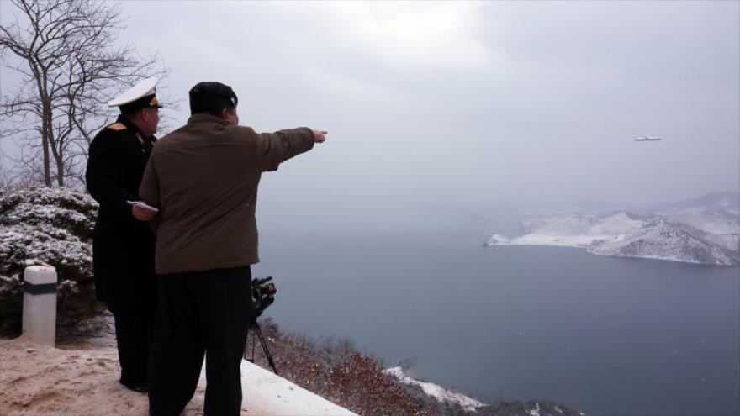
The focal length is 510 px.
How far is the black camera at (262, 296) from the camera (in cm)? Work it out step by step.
Opposite edges: (255, 278), (258, 317)
Physical size ≈ 31.7 cm
Apparent size = √((258 - 255)² + (317 - 278)²) = 39 px
Depth = focal length × physical size / apparent size = 510 × 31.7 / 39 = 414.5 cm
